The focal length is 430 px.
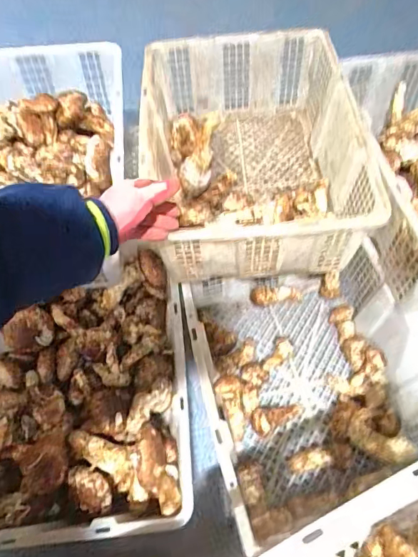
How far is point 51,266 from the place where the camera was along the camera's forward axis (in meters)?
0.41

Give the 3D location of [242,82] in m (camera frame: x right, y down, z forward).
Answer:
(0.071, -0.412, 0.912)

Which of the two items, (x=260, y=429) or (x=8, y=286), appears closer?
(x=8, y=286)

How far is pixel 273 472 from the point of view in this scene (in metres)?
0.72

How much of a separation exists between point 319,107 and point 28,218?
67.7 cm

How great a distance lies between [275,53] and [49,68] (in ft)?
1.48

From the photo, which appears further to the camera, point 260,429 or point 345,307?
point 345,307

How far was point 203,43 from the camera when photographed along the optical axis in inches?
31.89

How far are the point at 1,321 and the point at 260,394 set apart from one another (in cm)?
50.8

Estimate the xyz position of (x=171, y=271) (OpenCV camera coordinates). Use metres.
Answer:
(-0.061, -0.012, 0.707)

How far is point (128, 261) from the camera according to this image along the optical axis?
779mm

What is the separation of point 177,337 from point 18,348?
25.7 centimetres

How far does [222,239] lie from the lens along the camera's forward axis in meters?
0.61

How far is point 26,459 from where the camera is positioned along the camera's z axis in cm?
60.5

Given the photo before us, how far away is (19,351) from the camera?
0.70 m

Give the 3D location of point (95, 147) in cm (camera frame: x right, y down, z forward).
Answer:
(-18.9, -21.9, 72.3)

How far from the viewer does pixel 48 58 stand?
83.2cm

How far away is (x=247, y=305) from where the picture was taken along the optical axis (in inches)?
35.10

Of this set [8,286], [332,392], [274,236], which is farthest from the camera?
[332,392]

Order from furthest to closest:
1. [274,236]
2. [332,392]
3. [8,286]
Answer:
1. [332,392]
2. [274,236]
3. [8,286]

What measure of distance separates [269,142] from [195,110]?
0.18 meters

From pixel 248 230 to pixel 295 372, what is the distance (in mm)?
325
